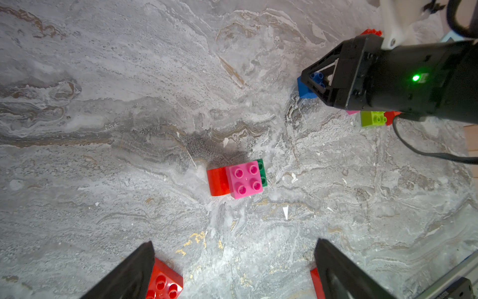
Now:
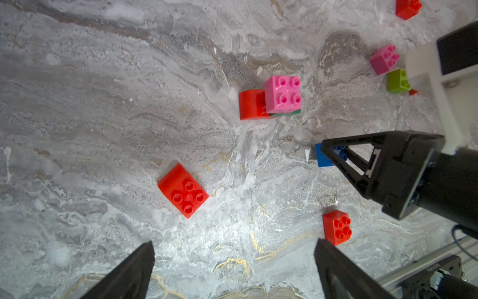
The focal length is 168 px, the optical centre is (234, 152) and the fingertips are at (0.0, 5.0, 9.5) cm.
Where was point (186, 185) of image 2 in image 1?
[158, 283]
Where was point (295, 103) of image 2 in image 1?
[255, 188]
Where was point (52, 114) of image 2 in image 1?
[19, 237]
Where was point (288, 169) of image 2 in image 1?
[267, 232]
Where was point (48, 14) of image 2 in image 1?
[10, 143]
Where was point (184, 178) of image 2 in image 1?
[156, 275]
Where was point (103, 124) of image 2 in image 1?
[70, 234]
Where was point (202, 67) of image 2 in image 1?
[166, 154]
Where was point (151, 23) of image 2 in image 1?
[112, 124]
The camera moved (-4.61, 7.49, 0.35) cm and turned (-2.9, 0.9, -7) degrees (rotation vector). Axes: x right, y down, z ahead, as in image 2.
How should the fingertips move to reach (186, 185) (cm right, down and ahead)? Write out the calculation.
In image 1: (158, 283)
Lens distortion: small, but non-square pixels can throw off triangulation
Depth by eye ≈ 17.3 cm
Right of the camera ≈ -4.9 cm
Down from the camera ≈ 3.2 cm
From the fingertips = (right, down, depth) − fingertips = (-4.9, 3.2, 17.3) − (0.0, 5.0, 9.5) = (-4.9, -1.8, 7.8) cm
Between the fingers? no
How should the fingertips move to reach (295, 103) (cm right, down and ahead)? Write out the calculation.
In image 1: (255, 188)
Lens distortion: small
With the camera's turn undone = (255, 188) rotated by (2.9, -0.9, 7) degrees = (248, 181)
Disparity in y = 181 − 103 = 78 px
Pixels from centre = 181 − 152 = 29 px
Depth = (focal length × move down − pixels from centre × move ahead) ÷ disparity = (168 × 7.49 − 29 × 0.35) ÷ 78 = (1258.32 − 10.15) ÷ 78 = 1248.17 ÷ 78 = 16.0 cm
Right of the camera ≈ 5.8 cm
Down from the camera ≈ -4.5 cm
From the fingertips = (right, down, depth) − fingertips = (5.8, -4.5, 16.0) − (0.0, 5.0, 9.5) = (5.8, -9.5, 6.5) cm
Between the fingers? no
